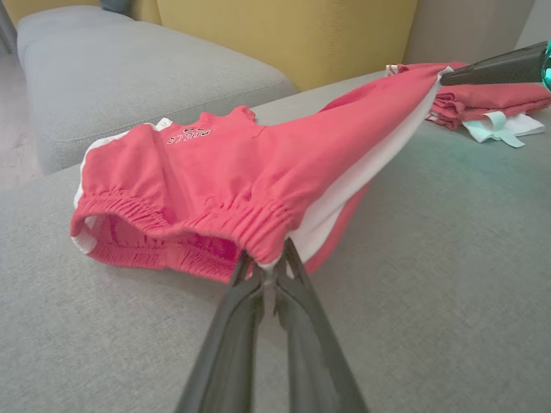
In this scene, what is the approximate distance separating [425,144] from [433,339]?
0.23 metres

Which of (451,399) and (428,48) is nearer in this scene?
(451,399)

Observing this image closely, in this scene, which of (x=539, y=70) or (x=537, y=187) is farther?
(x=537, y=187)

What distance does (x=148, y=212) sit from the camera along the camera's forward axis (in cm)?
16.7

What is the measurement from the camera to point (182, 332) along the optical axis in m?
0.17

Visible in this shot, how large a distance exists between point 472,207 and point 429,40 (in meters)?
0.69

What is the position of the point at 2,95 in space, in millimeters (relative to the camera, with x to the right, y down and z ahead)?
(-1696, -694, 1647)

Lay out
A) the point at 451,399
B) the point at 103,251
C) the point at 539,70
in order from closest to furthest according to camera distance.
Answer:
the point at 451,399, the point at 103,251, the point at 539,70

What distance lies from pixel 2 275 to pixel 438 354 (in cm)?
32.2

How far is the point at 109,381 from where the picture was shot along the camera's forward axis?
15.1cm

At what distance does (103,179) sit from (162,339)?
0.393 feet

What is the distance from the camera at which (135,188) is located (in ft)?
0.62

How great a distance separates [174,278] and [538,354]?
251 mm

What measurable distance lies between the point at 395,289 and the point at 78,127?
554mm

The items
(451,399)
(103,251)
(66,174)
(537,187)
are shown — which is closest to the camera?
(451,399)

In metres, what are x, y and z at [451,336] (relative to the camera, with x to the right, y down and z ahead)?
(0.114, 0.084, 0.177)

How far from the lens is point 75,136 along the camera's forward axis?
1.559 feet

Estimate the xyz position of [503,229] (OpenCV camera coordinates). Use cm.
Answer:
(19.7, 2.0, 24.2)

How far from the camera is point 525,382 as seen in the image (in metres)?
0.16

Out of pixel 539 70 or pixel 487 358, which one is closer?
pixel 487 358

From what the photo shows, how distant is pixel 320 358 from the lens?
0.194 ft

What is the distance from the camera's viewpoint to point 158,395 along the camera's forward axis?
147 millimetres

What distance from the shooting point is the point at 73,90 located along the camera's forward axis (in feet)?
1.87
